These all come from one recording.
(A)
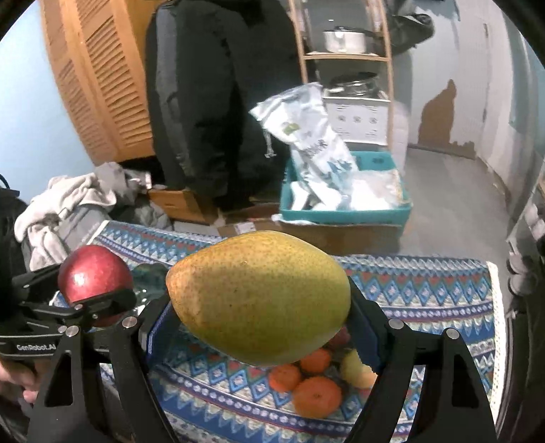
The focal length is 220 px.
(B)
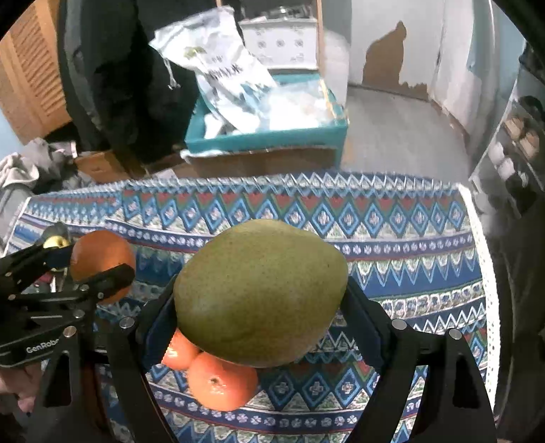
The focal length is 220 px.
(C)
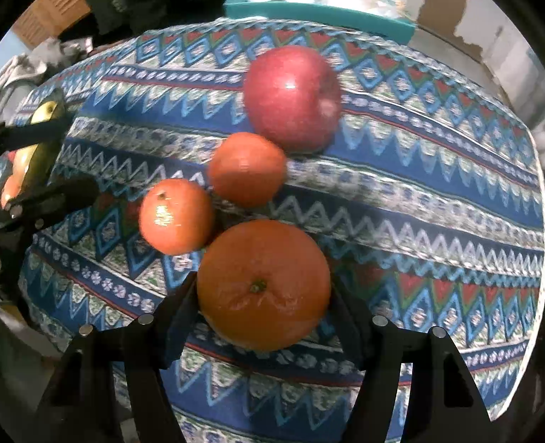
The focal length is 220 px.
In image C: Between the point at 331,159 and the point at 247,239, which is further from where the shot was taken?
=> The farther one is the point at 331,159.
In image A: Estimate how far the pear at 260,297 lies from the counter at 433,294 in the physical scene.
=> Roughly 393mm in a straight line.
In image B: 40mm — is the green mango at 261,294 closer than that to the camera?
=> No
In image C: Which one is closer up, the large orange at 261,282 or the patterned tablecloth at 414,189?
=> The nearer one is the large orange.
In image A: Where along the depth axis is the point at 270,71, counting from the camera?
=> The depth is 533mm.
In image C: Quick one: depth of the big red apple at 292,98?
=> It's about 101mm away.
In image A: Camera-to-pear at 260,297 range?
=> The camera is 79mm from the pear at 260,297.
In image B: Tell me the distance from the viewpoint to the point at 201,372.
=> Looks like 153mm.
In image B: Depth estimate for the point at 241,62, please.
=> 453mm or so.
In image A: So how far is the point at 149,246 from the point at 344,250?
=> It comes to 553mm.
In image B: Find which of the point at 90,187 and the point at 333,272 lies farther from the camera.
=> The point at 90,187 is further away.
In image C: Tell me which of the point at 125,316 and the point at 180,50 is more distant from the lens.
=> Farther: the point at 180,50
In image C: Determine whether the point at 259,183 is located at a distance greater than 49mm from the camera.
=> Yes
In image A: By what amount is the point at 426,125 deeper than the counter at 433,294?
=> That's about 858mm.
